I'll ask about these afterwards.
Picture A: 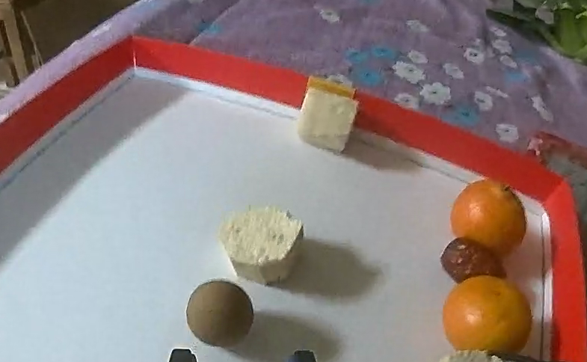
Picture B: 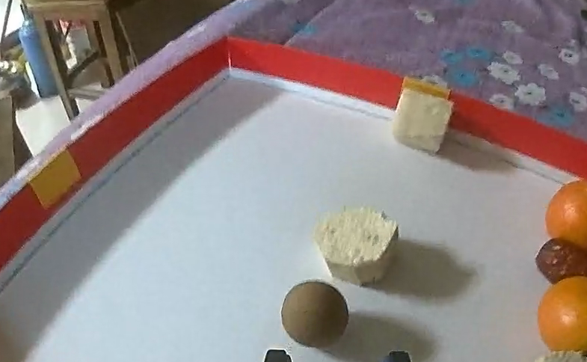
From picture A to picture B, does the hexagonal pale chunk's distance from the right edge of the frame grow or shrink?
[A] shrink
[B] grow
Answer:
A
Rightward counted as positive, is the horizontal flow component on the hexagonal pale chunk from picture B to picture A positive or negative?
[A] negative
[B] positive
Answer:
A
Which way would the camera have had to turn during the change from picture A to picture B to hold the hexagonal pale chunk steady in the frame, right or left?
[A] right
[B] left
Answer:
A
